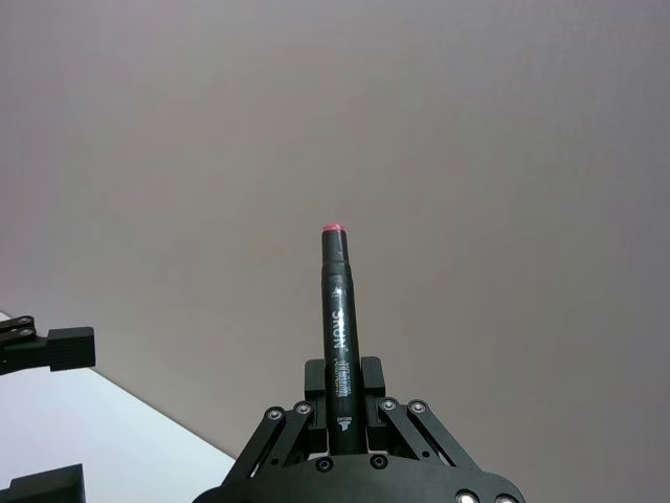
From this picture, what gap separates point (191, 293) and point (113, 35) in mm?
293

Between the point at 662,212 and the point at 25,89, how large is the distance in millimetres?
691

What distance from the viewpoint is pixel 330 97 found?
32.0 centimetres

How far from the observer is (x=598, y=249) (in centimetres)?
24.1

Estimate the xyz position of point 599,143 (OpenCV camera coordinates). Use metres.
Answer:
(0.154, -0.063, 0.236)

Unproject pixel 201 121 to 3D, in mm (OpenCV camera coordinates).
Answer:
(-124, -123, 388)

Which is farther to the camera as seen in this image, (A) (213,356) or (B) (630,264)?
(A) (213,356)

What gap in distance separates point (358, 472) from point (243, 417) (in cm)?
31.5

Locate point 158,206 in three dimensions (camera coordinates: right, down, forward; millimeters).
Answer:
(-180, -46, 426)

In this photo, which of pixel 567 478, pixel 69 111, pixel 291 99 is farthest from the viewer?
pixel 69 111

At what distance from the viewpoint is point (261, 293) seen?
37.1 cm

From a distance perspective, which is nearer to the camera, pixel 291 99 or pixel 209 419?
pixel 291 99

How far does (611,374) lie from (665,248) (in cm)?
7.9

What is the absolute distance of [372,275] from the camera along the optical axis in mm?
316

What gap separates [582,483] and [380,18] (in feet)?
1.109

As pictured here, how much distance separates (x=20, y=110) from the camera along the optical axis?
54.8 centimetres

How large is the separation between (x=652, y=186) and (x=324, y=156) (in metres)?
0.214

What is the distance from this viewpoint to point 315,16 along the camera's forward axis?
0.320 meters

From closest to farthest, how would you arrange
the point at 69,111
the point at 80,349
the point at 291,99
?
the point at 80,349
the point at 291,99
the point at 69,111

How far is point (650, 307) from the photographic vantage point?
23.1 centimetres

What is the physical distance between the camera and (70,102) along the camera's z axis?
0.489 m

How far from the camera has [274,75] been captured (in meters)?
0.343

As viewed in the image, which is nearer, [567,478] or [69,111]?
[567,478]
